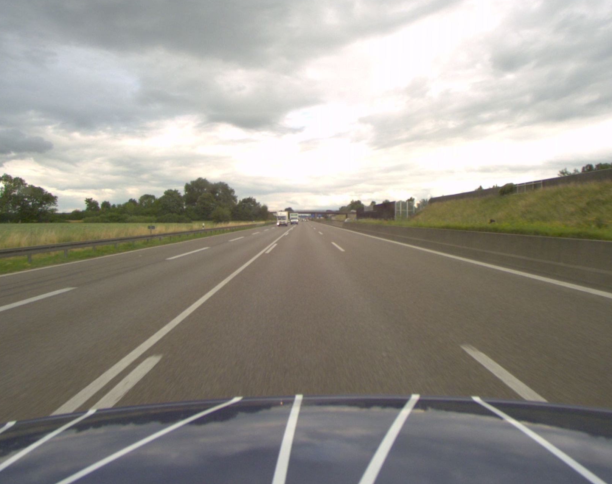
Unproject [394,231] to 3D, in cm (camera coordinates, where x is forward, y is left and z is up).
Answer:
(2389, -603, 75)

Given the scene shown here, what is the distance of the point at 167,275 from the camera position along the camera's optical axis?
10.6m

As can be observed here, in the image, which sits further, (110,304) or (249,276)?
(249,276)

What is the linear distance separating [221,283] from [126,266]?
20.2 feet

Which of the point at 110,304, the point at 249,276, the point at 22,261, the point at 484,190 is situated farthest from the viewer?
the point at 484,190

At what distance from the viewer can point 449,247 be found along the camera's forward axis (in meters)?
14.7

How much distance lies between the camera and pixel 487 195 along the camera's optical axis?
72.3 meters

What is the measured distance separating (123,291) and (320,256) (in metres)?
8.23

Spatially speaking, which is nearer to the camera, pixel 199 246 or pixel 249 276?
pixel 249 276

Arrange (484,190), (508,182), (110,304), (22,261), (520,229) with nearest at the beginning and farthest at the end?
(110,304) < (520,229) < (22,261) < (508,182) < (484,190)

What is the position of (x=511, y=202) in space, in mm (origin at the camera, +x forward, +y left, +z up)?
(58074, -34242, 6677)

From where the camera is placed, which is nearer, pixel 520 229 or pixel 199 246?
pixel 520 229

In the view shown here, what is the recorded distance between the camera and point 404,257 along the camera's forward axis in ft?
44.8

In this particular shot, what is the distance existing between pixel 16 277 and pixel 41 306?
5.39m

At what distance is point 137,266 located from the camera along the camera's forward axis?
1287 cm

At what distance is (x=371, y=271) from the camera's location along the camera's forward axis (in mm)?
10494

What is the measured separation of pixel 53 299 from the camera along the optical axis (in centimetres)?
767

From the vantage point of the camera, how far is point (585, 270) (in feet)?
25.4

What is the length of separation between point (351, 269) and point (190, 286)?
4885 millimetres

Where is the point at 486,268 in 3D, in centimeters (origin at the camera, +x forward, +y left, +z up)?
(1061, -543, -77)

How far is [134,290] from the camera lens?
8497mm

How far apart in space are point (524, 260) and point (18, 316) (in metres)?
12.0

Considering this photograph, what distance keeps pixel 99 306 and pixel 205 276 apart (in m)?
3.73
